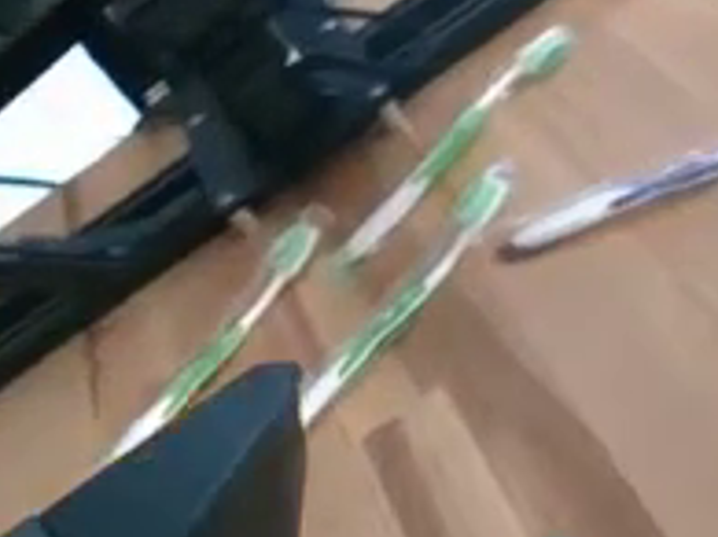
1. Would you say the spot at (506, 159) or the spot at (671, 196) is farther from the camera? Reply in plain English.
Probably the spot at (506, 159).
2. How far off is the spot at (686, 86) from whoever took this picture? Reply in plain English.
Depth: 58.6 centimeters.
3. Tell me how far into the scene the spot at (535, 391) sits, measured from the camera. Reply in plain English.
I'd say 50.9 centimeters.
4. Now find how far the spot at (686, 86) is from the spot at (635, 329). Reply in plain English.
Estimated: 15.2 centimeters.
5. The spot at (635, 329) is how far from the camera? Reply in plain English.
It's roughly 50.2 centimeters from the lens.
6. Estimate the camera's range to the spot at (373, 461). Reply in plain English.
I'd say 53.5 centimeters.
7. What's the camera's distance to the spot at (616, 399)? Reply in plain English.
I'd estimate 48.2 centimeters.
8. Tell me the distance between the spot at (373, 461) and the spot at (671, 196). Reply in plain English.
About 18.1 centimeters.
